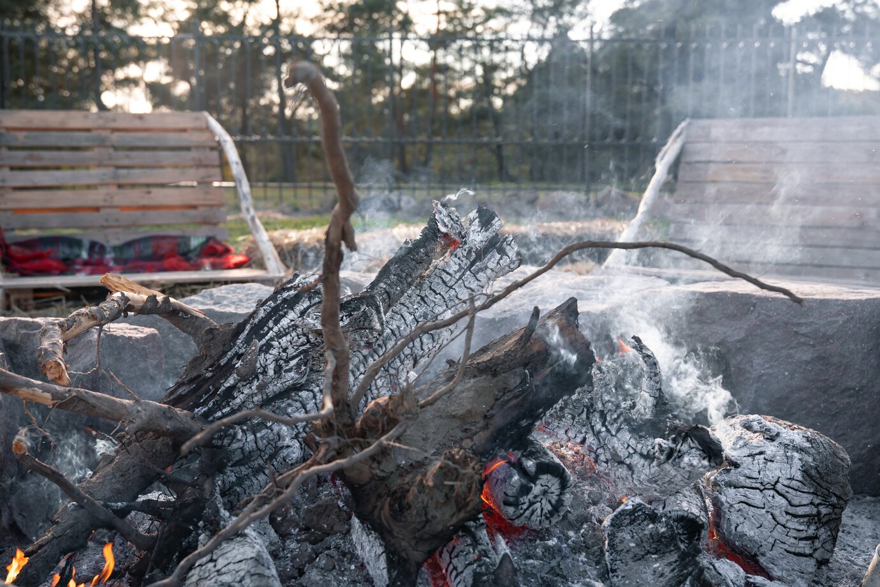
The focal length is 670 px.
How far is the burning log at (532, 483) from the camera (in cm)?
193.9
